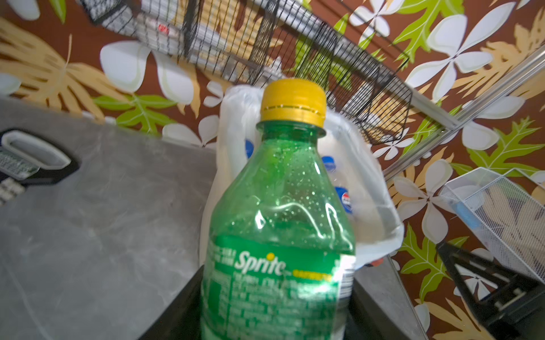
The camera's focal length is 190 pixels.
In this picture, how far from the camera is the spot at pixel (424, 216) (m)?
~0.67 m

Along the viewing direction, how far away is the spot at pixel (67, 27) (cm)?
~35 cm

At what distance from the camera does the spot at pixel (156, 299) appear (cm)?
~32 cm

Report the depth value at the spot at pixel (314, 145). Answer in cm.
~8 cm

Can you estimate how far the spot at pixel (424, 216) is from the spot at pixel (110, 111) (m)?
~1.01 m

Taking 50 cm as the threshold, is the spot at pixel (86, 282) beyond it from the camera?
No

